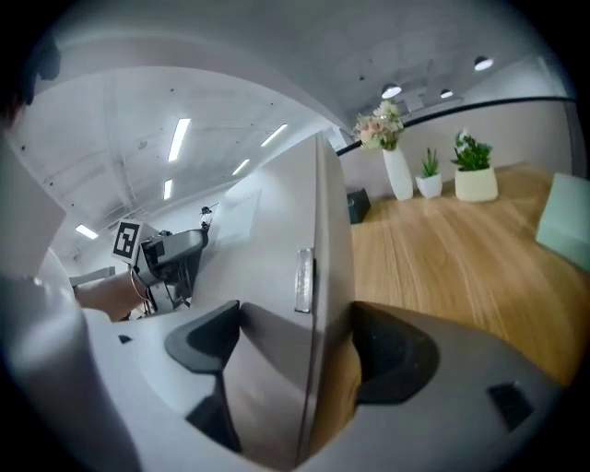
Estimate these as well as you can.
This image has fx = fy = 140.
Query: does the spot at pixel x=173, y=221 exceed 670 centimeters in distance from the camera
[A] No [B] Yes
Result: A
Query: does the spot at pixel x=413, y=197 exceed 90 centimeters in distance from the camera
[A] No [B] Yes
Result: A
Query: does the spot at pixel x=182, y=246 exceed 8 centimeters in distance from the camera
[A] Yes [B] No
Result: A
